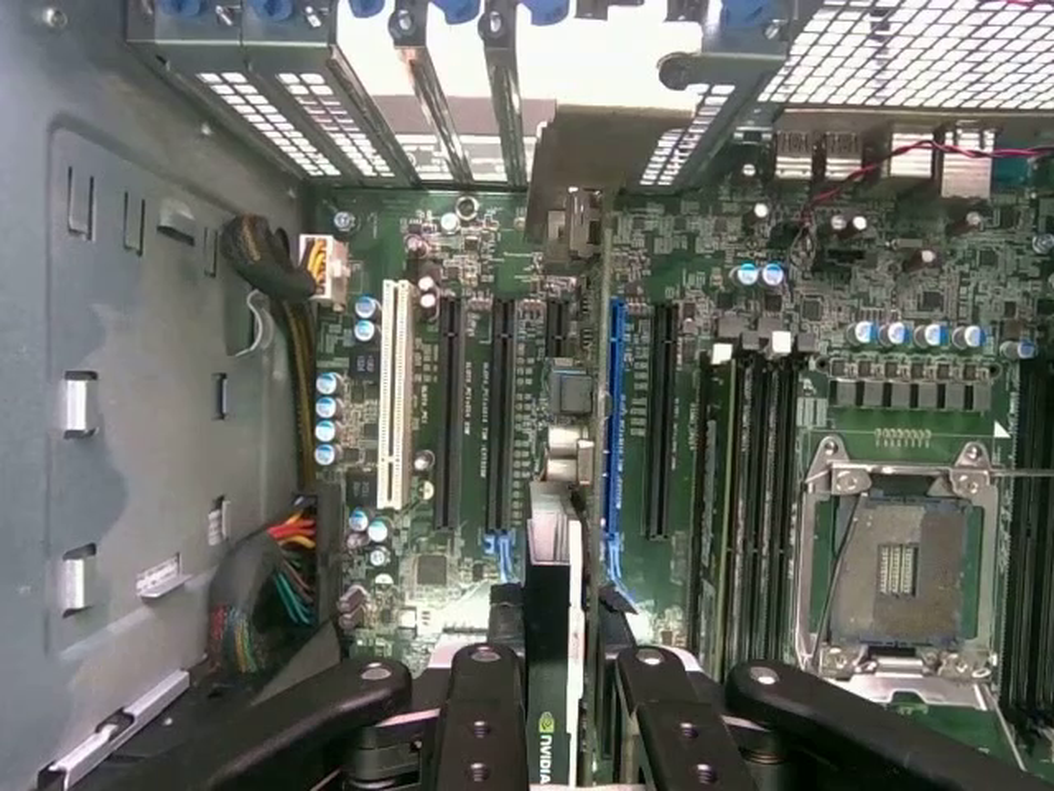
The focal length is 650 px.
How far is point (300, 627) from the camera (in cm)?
23.0
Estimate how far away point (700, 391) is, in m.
0.250
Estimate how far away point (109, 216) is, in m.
0.145
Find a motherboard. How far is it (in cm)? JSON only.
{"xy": [778, 391], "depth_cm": 24.8}
